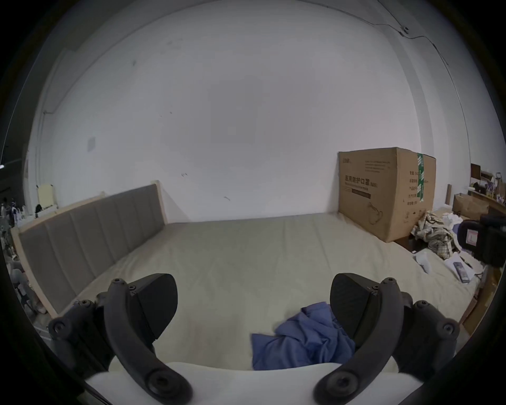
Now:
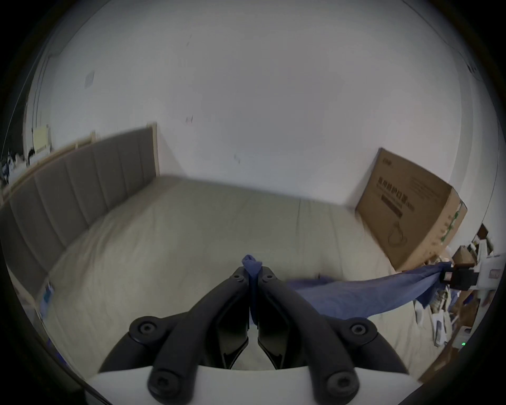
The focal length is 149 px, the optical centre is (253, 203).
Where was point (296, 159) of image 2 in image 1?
[273, 186]
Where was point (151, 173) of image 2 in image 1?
[160, 222]
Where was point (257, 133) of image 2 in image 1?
[237, 175]
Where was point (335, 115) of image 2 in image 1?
[291, 143]
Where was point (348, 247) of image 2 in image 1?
[330, 237]
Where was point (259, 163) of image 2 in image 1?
[245, 197]
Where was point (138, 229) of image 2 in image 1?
[159, 257]
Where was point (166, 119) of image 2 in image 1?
[167, 177]
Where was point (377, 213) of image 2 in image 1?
[354, 206]
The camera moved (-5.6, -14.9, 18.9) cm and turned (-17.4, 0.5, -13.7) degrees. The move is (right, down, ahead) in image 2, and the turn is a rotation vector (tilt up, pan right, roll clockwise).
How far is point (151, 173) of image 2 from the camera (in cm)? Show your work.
In image 1: (160, 222)
Lens distortion: too large to triangulate
Estimated depth ≈ 85.8 cm
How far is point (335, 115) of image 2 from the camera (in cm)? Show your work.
In image 1: (291, 143)
Lens distortion: too large to triangulate
Estimated depth ≈ 67.6 cm
